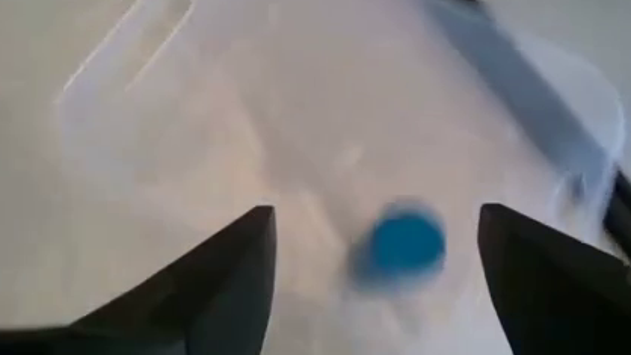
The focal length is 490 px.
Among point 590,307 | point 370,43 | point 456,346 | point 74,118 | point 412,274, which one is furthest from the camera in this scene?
point 370,43

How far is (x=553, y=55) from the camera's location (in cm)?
26.4

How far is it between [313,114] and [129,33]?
11.7cm

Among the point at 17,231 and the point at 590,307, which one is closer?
the point at 590,307

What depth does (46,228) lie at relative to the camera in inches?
9.67

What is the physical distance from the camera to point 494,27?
0.917 feet

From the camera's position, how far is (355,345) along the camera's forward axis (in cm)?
23.8

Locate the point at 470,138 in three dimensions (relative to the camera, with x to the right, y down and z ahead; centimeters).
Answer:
(8.8, -2.2, 27.7)

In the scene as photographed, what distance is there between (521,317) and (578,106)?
7.95 inches

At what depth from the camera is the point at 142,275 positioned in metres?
0.24

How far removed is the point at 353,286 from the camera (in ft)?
0.81

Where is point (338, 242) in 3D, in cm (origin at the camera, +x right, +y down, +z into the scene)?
(1.2, 3.3, 25.4)

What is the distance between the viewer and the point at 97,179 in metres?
0.26

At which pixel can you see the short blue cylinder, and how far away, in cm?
(406, 243), 18.9 cm

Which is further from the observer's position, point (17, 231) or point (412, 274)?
point (17, 231)

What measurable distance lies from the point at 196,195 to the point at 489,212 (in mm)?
183

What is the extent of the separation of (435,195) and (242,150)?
0.11m

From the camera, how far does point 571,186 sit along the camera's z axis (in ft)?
0.89
